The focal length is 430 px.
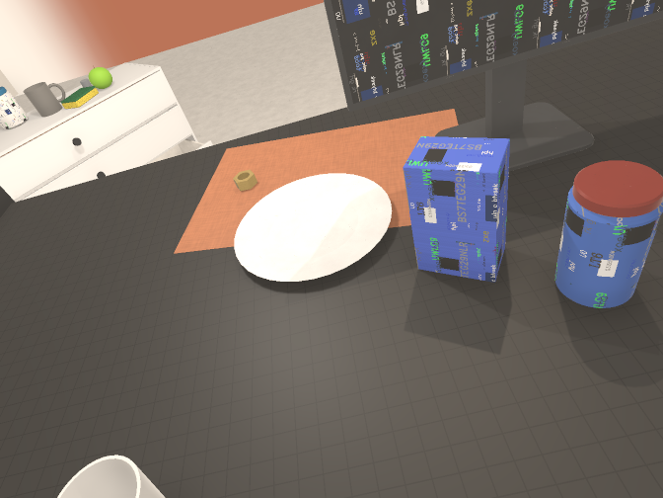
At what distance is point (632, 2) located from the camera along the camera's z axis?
2.033ft

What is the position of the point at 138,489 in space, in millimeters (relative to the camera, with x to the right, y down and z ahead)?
(-158, 197, 350)

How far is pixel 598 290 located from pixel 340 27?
0.46 meters

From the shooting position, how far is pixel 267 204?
2.496 ft

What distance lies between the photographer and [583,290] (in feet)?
1.52

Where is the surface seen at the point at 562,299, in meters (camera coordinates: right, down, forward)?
(0.268, 0.059, 0.495)

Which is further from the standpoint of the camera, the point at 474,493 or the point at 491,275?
the point at 491,275

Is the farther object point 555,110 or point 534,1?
point 555,110

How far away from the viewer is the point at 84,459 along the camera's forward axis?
0.49m

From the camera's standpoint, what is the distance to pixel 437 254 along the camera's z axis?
545 mm

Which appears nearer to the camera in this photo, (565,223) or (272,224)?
(565,223)

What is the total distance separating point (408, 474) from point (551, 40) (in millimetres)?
628

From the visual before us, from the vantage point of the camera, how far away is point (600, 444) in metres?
0.38

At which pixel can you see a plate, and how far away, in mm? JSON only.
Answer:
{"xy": [313, 227], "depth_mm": 696}

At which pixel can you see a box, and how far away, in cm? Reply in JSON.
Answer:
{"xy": [459, 204], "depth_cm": 47.4}

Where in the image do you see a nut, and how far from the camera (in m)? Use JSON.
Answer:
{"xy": [245, 180], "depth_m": 0.825}

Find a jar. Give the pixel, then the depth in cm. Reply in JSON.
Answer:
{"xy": [608, 231], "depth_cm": 40.0}

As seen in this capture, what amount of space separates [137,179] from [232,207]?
0.33 metres

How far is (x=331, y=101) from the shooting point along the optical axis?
8.843 ft

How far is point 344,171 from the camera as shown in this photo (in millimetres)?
802

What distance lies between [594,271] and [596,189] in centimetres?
8.9
